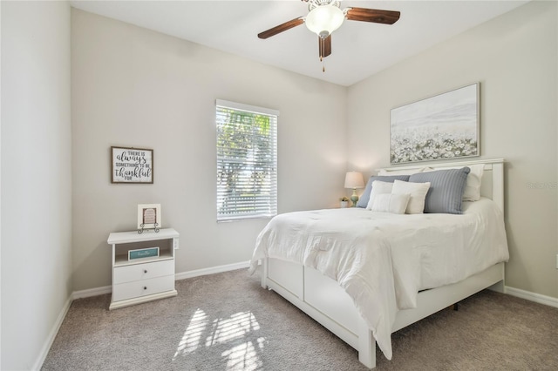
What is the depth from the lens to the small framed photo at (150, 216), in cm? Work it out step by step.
Opposite edges: (142, 204), (142, 232)
Physical size across the line of sight ≈ 28.4 cm
Size in the image = 232 - 204 = 28 px
Focal length ≈ 250 px
Depth = focal length × physical size / size in the image = 250 × 28.4 / 28 = 253.6 cm
